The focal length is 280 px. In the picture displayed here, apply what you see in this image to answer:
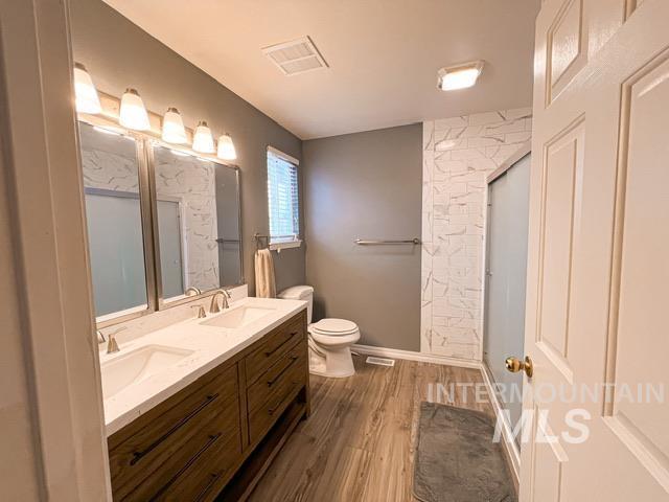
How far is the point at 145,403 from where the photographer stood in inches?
33.2

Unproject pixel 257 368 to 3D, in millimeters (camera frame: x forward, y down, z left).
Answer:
(1377, 576, 376)

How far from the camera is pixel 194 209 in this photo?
1.70m

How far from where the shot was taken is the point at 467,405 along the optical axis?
2.09 meters

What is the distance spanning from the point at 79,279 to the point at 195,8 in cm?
148

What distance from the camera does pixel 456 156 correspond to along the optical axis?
2549 mm

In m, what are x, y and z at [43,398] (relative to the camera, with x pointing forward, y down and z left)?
(0.32, 0.17, 0.33)

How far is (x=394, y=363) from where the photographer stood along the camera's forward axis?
2.77 metres

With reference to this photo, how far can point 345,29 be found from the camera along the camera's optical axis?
1428mm

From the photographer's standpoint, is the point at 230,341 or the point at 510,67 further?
the point at 510,67

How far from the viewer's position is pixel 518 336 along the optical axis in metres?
1.55

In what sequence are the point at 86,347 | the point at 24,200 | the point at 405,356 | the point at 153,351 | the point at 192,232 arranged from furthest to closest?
1. the point at 405,356
2. the point at 192,232
3. the point at 153,351
4. the point at 86,347
5. the point at 24,200

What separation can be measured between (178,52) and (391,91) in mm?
1373

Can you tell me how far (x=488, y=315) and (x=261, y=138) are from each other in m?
2.41

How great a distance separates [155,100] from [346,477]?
7.24 ft

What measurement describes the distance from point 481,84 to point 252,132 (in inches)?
67.3

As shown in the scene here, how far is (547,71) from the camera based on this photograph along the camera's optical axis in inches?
31.0

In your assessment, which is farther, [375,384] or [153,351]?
[375,384]

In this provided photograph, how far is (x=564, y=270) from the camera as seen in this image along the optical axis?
0.67m

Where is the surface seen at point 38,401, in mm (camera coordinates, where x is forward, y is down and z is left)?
(316, 169, 333)

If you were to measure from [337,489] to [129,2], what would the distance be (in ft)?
8.10

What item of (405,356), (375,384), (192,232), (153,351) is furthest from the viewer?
(405,356)

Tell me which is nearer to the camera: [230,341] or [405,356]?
[230,341]
